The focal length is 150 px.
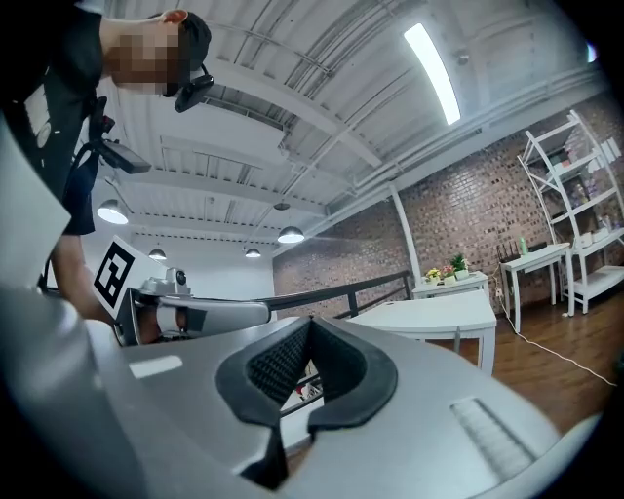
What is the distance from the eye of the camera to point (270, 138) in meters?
1.697

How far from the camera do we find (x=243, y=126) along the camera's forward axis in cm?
142.3

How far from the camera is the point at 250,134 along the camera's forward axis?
1.562 metres

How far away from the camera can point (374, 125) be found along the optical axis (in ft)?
6.028

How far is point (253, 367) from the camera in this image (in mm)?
57

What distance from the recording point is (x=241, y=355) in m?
0.059

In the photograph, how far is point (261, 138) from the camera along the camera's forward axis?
1665 mm
